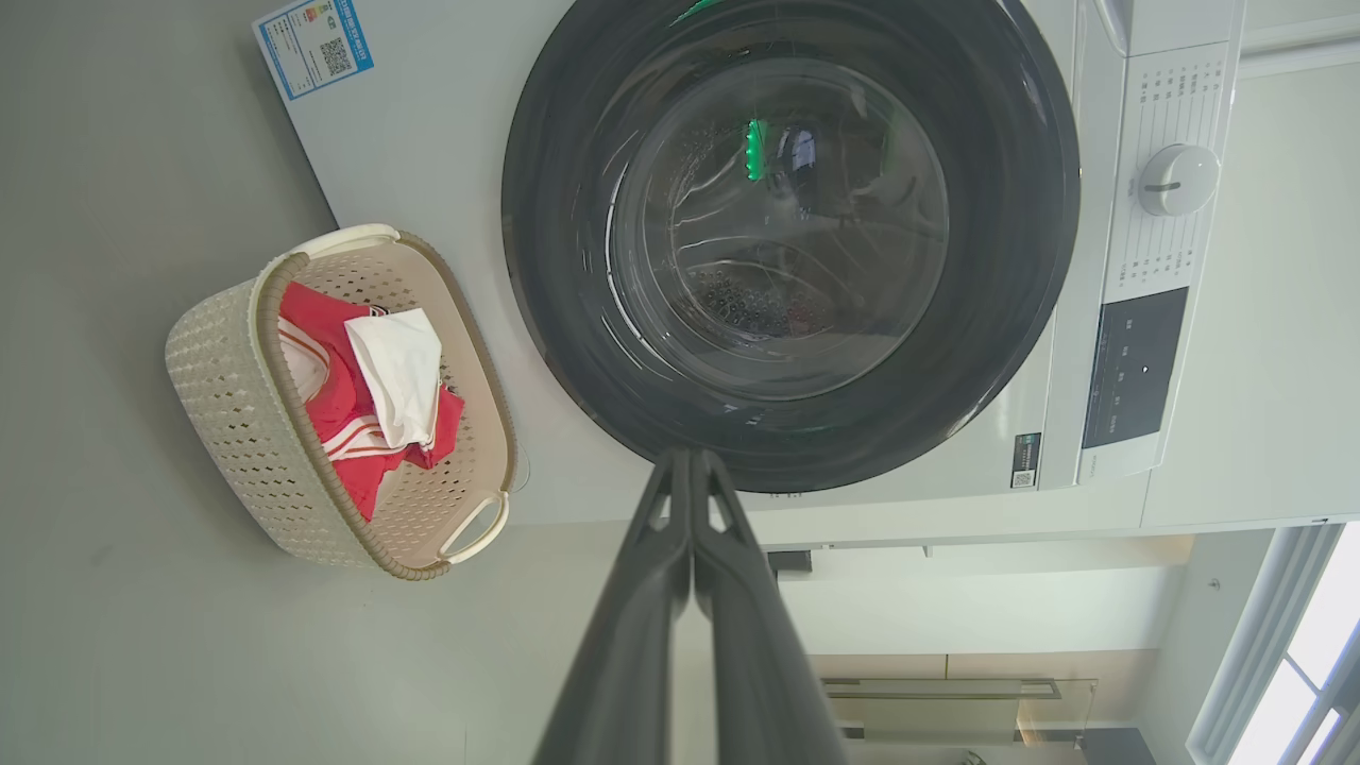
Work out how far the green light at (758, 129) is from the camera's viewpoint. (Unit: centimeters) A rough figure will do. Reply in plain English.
The camera sees the green light at (758, 129) at a depth of 48cm.

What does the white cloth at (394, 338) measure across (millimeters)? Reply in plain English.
The real width of the white cloth at (394, 338) is roughly 70mm.

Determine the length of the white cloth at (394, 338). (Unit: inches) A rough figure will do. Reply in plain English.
The overall length of the white cloth at (394, 338) works out to 5in.

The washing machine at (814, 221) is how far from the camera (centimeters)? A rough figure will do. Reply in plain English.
The camera sees the washing machine at (814, 221) at a depth of 50cm.

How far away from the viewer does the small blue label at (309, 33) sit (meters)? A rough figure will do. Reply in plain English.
In camera coordinates, the small blue label at (309, 33) has a depth of 0.44m.

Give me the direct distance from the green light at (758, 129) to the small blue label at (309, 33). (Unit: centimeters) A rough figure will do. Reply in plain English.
Between the green light at (758, 129) and the small blue label at (309, 33), the distance is 41cm.

